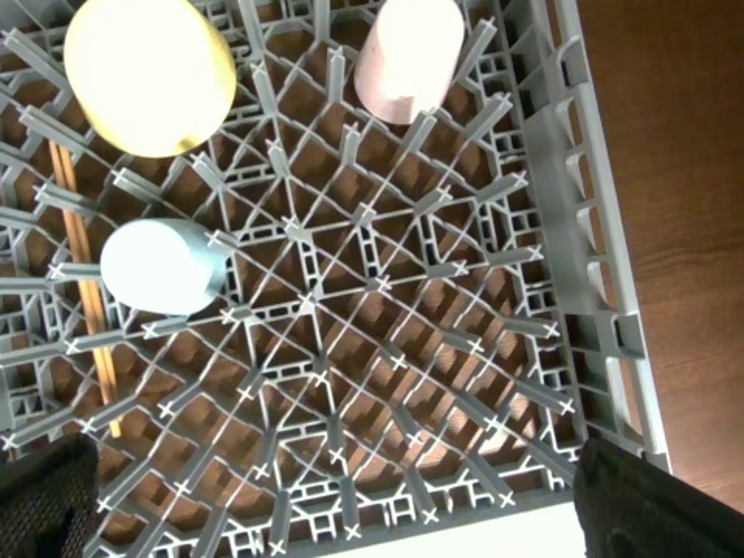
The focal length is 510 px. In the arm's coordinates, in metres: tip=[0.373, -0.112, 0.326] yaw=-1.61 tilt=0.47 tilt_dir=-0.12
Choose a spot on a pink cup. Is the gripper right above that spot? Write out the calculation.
Pink cup: at (405, 70)
Spot straight below the gripper: (319, 335)
Offset right in the picture ≈ 0.056 m
Offset up in the picture ≈ 0.183 m
Picture right, in the arm's axes = (cos(yaw), sin(yaw)) = (cos(-1.61), sin(-1.61)) = (-0.039, -0.999)
Picture up, in the arm's axes = (-sin(yaw), cos(yaw)) = (0.999, -0.039)
Move = offset right × picture right + offset up × picture up = 0.056 × (-0.039, -0.999) + 0.183 × (0.999, -0.039) = (0.181, -0.063) m
New position = tip + move = (0.373, -0.112) + (0.181, -0.063) = (0.554, -0.175) m
Length of the move = √(0.181² + (-0.063)²) = 0.192 m
Lined up (within 0.02 m)? 0.192 ≥ 0.02, so no
